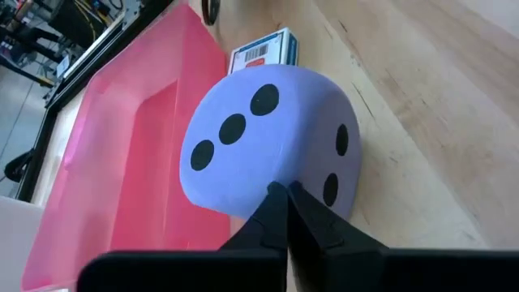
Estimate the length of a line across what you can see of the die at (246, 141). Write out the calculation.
True span ~ 9.8 cm
Opposite edges: (183, 141), (359, 141)
Span in the image = 359 - 183 = 176 px
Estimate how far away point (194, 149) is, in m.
0.14
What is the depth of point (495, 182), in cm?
12.3
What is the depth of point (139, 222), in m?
0.26
